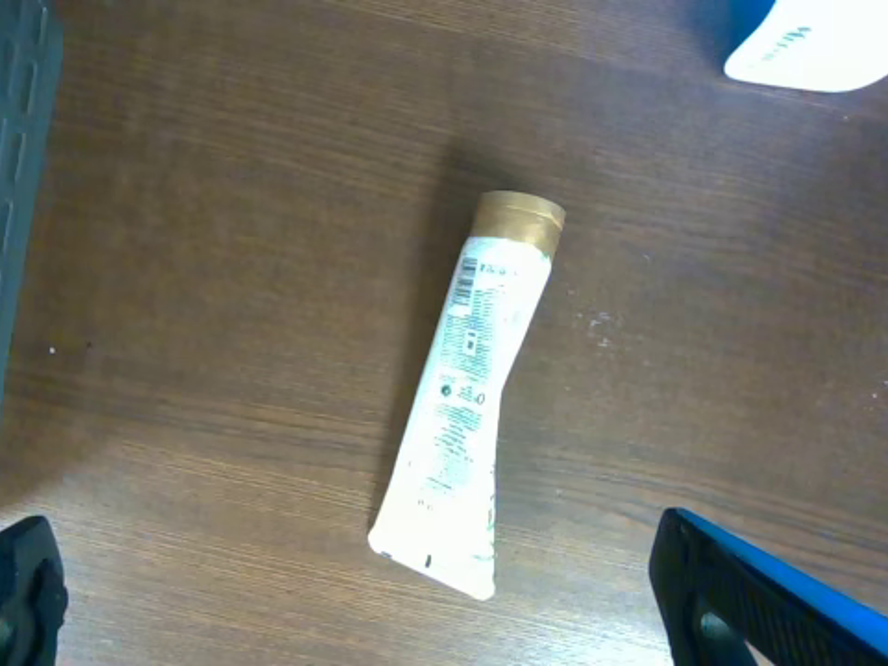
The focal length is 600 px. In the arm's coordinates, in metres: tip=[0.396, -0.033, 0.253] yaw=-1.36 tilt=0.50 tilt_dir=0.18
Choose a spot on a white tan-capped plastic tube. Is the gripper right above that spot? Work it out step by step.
White tan-capped plastic tube: pixel (435, 520)
Spot straight below the gripper: (353, 409)
Error right in the image: about 0.045 m
Error up in the image: about -0.058 m
Image right, in the arm's axes = (cos(yaw), sin(yaw)) = (cos(-1.36), sin(-1.36)) = (0.209, -0.978)
Image up, in the arm's axes = (-sin(yaw), cos(yaw)) = (0.978, 0.209)
Move = error right * image right + error up * image up = 0.045 * (0.209, -0.978) + (-0.058) * (0.978, 0.209) = (-0.047, -0.056) m
New position = tip + move = (0.396, -0.033) + (-0.047, -0.056) = (0.349, -0.089) m
Distance to move = sqrt((-0.047)^2 + (-0.056)^2) = 0.073 m
Lined up (within 0.02 m)? 0.073 >= 0.02, so no
